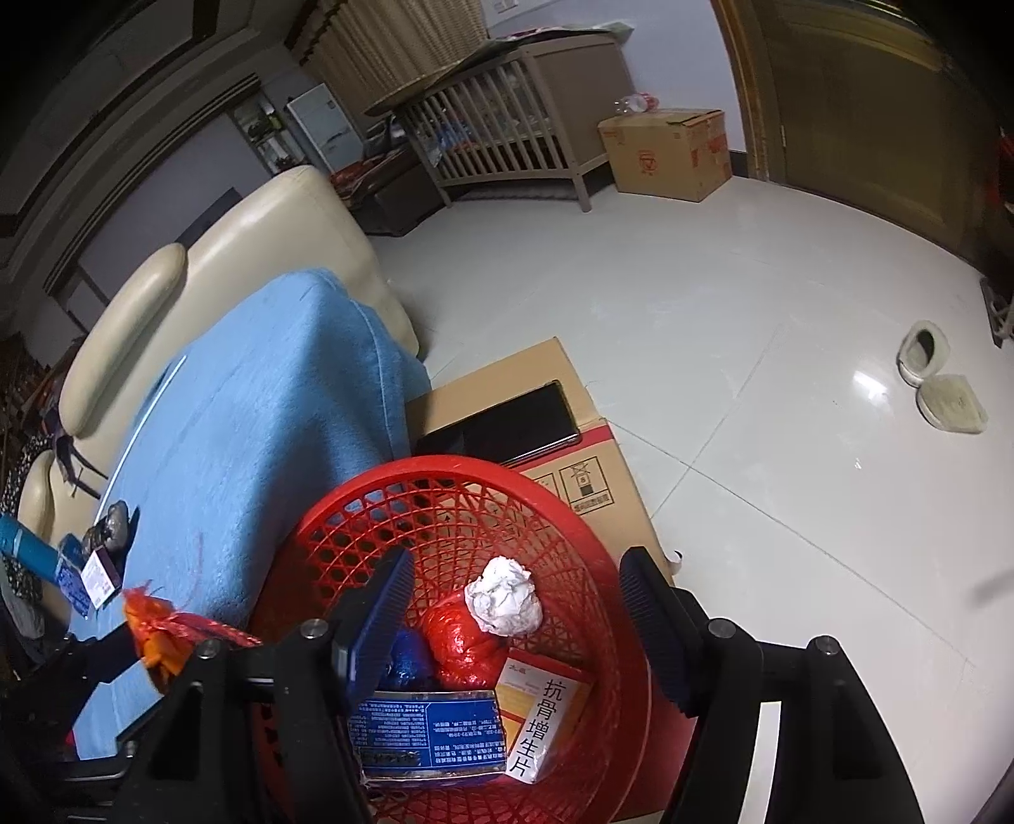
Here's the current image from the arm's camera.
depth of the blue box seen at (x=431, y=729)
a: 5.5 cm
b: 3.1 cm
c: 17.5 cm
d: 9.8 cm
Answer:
c: 17.5 cm
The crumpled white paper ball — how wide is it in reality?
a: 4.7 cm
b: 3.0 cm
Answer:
a: 4.7 cm
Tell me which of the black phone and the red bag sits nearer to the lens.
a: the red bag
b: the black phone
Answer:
a: the red bag
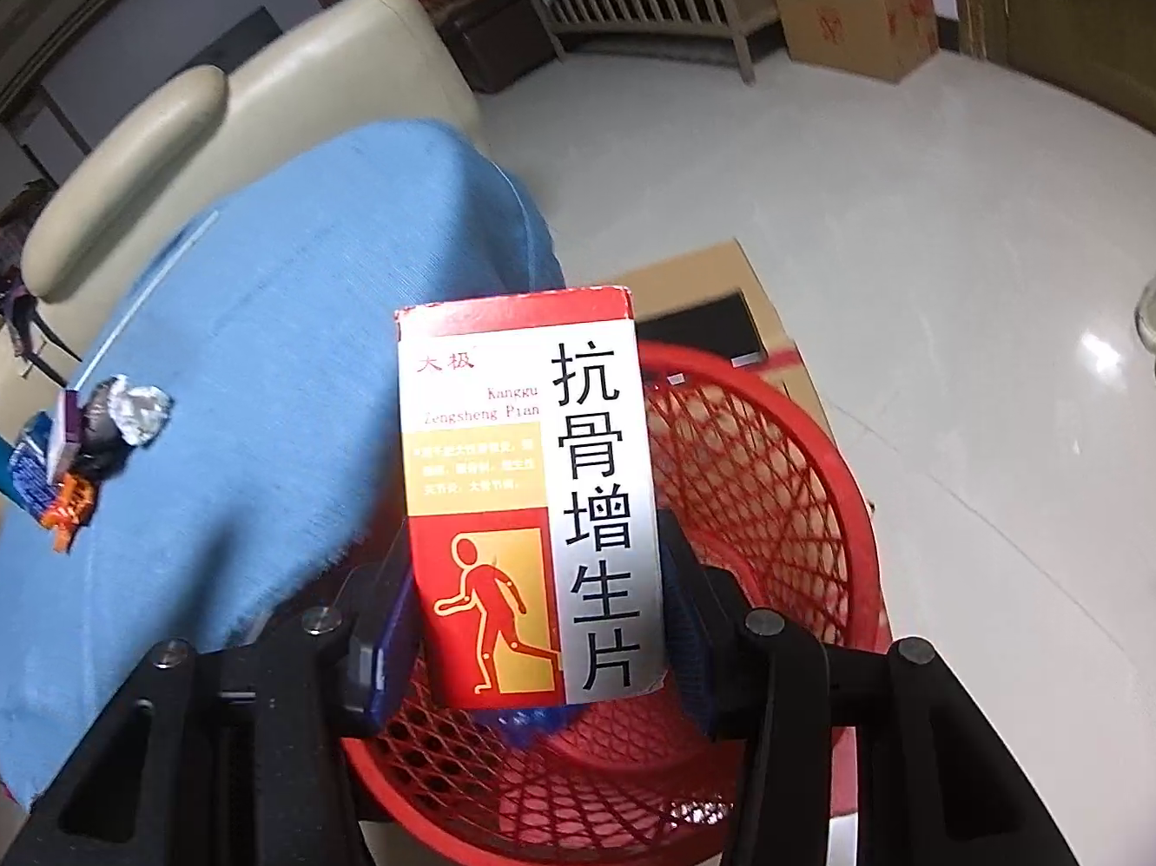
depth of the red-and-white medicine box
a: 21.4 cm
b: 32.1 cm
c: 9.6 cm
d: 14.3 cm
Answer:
c: 9.6 cm
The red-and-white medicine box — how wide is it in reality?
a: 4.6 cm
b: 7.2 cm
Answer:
a: 4.6 cm
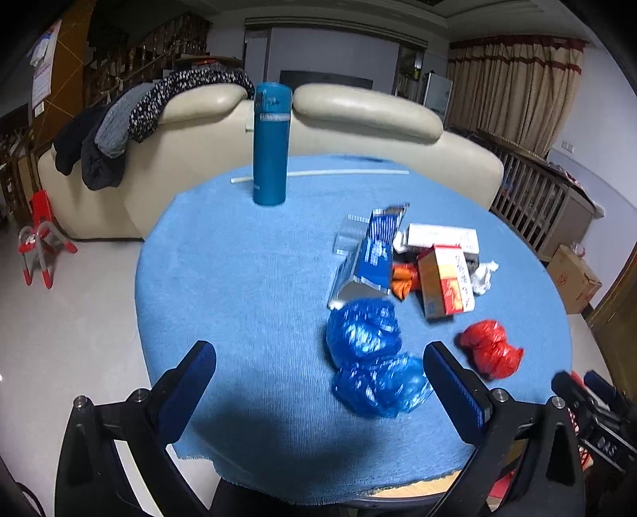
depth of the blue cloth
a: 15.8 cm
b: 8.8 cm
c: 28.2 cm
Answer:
c: 28.2 cm
